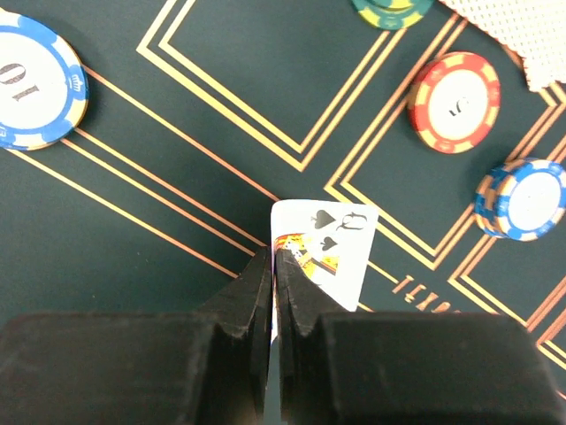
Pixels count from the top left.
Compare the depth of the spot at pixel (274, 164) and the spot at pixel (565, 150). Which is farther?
The spot at pixel (565, 150) is the more distant one.

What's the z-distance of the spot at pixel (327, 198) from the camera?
I'd say 16 centimeters.

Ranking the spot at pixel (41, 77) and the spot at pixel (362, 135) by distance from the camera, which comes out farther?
I'd go with the spot at pixel (362, 135).

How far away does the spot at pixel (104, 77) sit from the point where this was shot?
The camera is 12 centimeters from the spot at pixel (104, 77).

